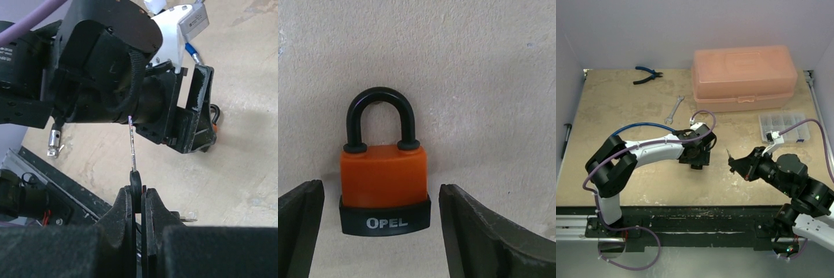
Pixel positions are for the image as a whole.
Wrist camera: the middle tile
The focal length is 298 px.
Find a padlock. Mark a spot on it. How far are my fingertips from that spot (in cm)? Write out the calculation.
Where the fingertips would meet: pixel (380, 189), depth ≈ 14.8 cm
Padlock: pixel (383, 182), depth ≈ 14.0 cm
Forward = object depth - fingertip depth = 14.0 - 14.8 = -0.8 cm
Right of the fingertips ≈ 0.2 cm
Down from the fingertips ≈ -0.4 cm
Distance = √(forward² + right² + down²) = √((-0.8)² + 0.2² + (-0.4)²) = 0.9 cm
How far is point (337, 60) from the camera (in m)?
0.14
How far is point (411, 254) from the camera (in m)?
0.19
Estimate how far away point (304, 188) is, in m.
0.13
